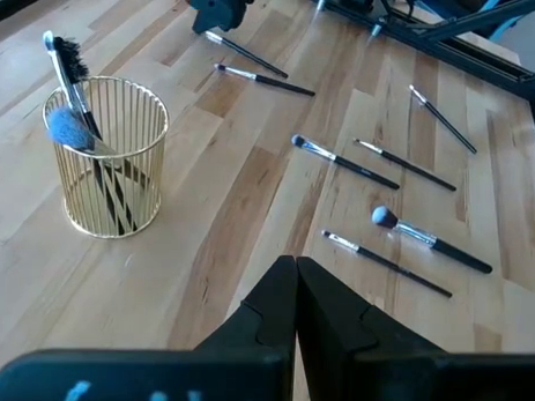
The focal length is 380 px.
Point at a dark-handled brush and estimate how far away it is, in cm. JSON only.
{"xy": [385, 218], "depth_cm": 39.9}
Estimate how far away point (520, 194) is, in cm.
51.0
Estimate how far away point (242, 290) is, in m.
0.32
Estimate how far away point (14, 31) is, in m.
0.42
